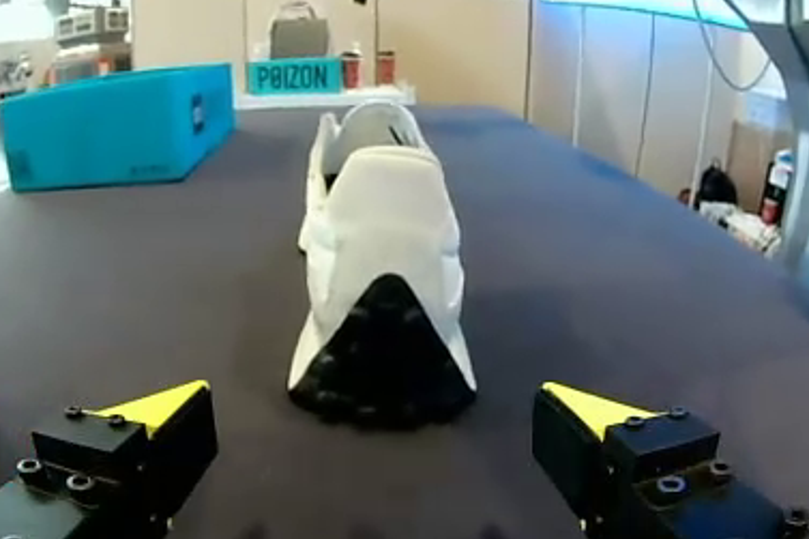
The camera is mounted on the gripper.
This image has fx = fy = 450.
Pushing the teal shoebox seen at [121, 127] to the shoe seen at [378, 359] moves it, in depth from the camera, closer
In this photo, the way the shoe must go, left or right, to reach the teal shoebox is left.
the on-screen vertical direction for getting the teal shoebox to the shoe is down
